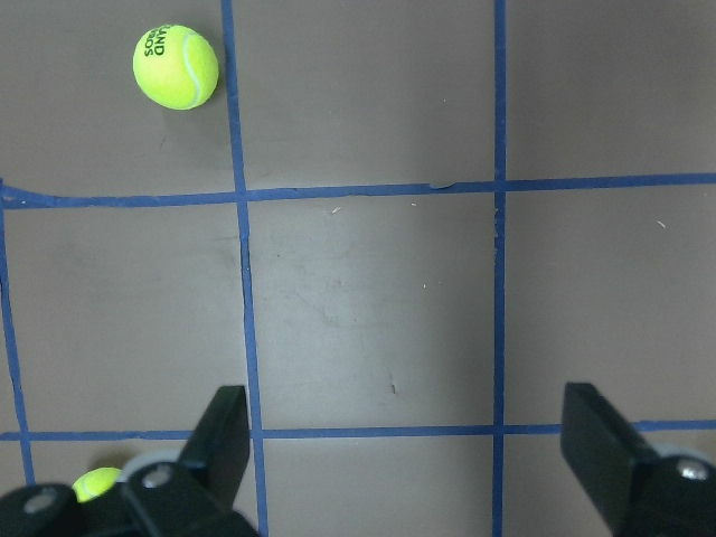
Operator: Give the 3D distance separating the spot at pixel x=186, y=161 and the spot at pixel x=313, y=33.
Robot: 16.4 cm
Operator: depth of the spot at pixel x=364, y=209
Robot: 48.6 cm
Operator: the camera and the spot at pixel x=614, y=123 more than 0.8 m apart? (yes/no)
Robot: no
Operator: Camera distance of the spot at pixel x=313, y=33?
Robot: 46.3 cm
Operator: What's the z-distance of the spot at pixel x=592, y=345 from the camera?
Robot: 50.1 cm
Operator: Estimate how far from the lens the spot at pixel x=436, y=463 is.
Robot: 52.4 cm
